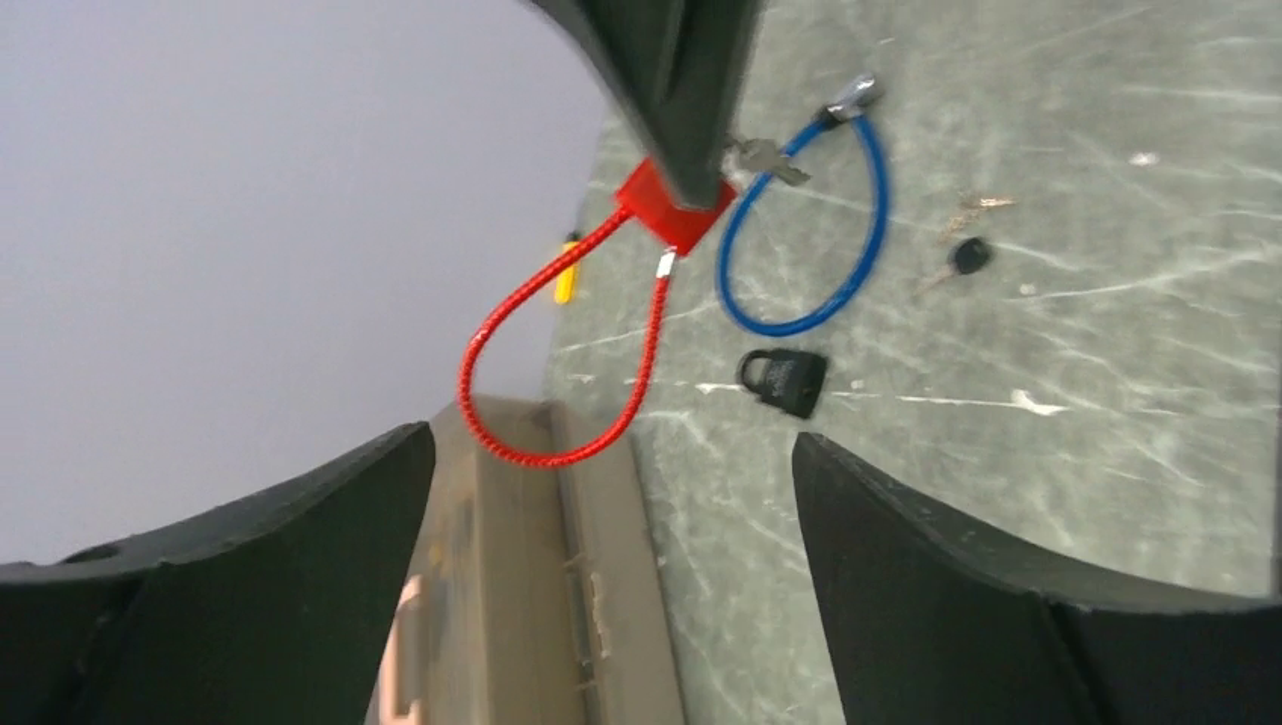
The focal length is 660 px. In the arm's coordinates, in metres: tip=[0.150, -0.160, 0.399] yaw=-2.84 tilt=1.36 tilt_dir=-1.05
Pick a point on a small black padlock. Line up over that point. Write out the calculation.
Small black padlock: at (785, 385)
Going straight down, the gripper lands at: (1077, 564)
Error right in the image: about -0.180 m
Error up in the image: about 0.155 m
Image right, in the arm's axes = (cos(yaw), sin(yaw)) = (cos(-2.84), sin(-2.84)) = (-0.955, -0.297)
Image up, in the arm's axes = (-sin(yaw), cos(yaw)) = (0.297, -0.955)
Move = error right * image right + error up * image up = -0.180 * (-0.955, -0.297) + 0.155 * (0.297, -0.955) = (0.218, -0.095) m
Target = tip + move = (0.150, -0.160) + (0.218, -0.095) = (0.368, -0.255) m
Length of the move = sqrt(0.218^2 + (-0.095)^2) = 0.238 m
Already lined up (within 0.02 m)? 0.238 >= 0.02, so no
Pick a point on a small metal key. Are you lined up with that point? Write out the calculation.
Small metal key: at (972, 252)
Going straight down, the gripper lands at: (1077, 564)
Error right in the image: about -0.020 m
Error up in the image: about 0.228 m
Image right, in the arm's axes = (cos(yaw), sin(yaw)) = (cos(-2.84), sin(-2.84)) = (-0.955, -0.297)
Image up, in the arm's axes = (-sin(yaw), cos(yaw)) = (0.297, -0.955)
Move = error right * image right + error up * image up = -0.020 * (-0.955, -0.297) + 0.228 * (0.297, -0.955) = (0.087, -0.212) m
Target = tip + move = (0.150, -0.160) + (0.087, -0.212) = (0.237, -0.372) m
Length of the move = sqrt(0.087^2 + (-0.212)^2) = 0.229 m
Lined up (within 0.02 m)? 0.229 >= 0.02, so no
